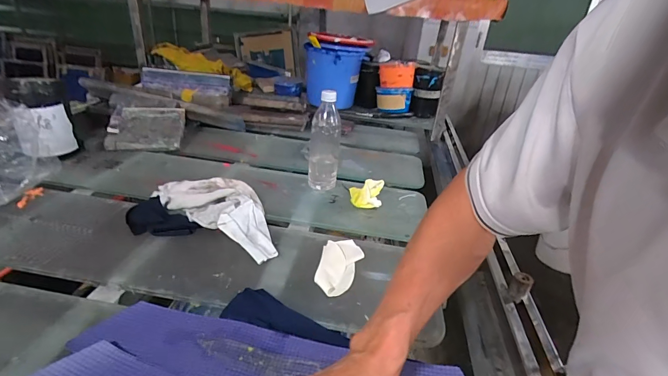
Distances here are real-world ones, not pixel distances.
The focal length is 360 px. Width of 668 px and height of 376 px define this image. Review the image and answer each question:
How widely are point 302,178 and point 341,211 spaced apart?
6.03 inches

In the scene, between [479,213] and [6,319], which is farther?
[6,319]

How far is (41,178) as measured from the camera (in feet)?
2.27

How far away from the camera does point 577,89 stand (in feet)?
0.76

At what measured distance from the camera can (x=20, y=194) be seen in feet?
2.10

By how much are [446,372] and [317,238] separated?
0.928ft

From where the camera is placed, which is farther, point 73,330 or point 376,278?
point 376,278

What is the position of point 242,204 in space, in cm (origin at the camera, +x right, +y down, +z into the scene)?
(-15.8, 2.8, 62.1)

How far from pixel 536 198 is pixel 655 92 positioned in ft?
0.41

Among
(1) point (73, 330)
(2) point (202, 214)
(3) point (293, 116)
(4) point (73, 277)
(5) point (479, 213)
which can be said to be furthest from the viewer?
(3) point (293, 116)

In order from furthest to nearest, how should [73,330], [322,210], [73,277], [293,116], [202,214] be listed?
[293,116], [322,210], [202,214], [73,277], [73,330]

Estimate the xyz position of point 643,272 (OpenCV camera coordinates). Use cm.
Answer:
(17.0, 4.6, 19.7)

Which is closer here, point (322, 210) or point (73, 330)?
point (73, 330)

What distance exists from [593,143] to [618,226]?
0.178 ft

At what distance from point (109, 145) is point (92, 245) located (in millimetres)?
387

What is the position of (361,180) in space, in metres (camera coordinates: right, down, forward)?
(0.064, -0.017, 0.822)

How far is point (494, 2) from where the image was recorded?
2.894 ft

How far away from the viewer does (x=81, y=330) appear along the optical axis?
416 millimetres

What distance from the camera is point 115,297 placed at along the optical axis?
1.565ft

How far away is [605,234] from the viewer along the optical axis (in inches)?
8.73

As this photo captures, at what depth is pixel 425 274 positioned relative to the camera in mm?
346

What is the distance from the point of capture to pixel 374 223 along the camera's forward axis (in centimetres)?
66.1
